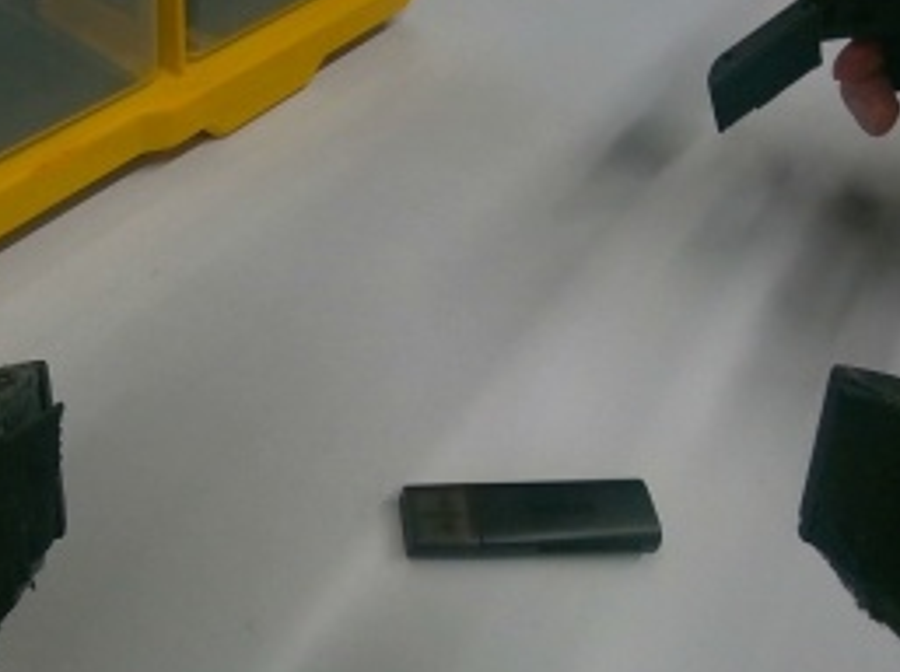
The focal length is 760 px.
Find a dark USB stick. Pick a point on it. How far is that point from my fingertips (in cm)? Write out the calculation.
Where the fingertips would meet: pixel (429, 390), depth ≈ 11.4 cm
Dark USB stick: pixel (590, 516), depth ≈ 18.0 cm
Forward = object depth - fingertip depth = 18.0 - 11.4 = 6.6 cm
Right of the fingertips ≈ 4.4 cm
Down from the fingertips ≈ 3.4 cm
Distance = √(forward² + right² + down²) = √(6.6² + 4.4² + 3.4²) = 8.6 cm
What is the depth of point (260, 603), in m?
0.165
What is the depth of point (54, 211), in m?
0.228
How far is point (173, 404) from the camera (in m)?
0.193
